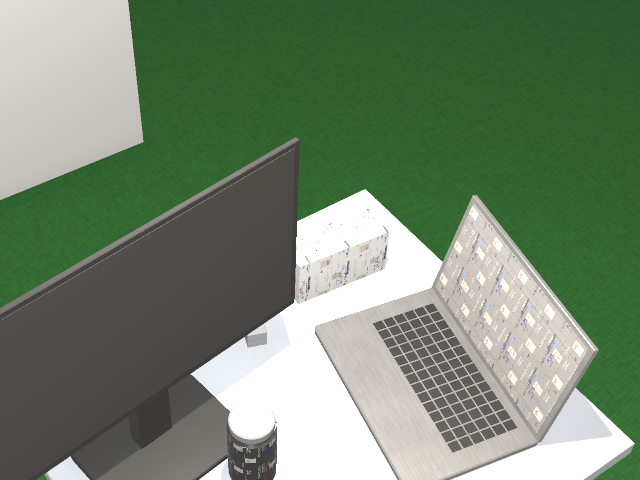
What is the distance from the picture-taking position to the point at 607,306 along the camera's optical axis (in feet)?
8.995

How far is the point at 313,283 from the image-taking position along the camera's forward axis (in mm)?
1707

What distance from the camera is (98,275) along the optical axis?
3.942 ft

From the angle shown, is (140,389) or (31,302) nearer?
(31,302)

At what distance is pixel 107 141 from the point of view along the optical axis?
9.942 feet

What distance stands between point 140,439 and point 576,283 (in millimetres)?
1617

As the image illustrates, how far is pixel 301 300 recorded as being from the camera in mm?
1722

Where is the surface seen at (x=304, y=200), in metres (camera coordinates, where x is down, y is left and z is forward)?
(-0.113, 0.044, 2.976)

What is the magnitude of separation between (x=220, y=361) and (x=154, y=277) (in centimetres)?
38.8

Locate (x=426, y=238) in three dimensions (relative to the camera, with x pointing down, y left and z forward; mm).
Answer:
(-4, -295, 2890)

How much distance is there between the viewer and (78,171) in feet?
9.920

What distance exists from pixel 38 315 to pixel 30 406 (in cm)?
14.5

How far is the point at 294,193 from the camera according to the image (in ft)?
4.593

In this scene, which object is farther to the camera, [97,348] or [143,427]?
[143,427]

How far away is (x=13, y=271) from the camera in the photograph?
2747 millimetres

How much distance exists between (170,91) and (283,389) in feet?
6.158
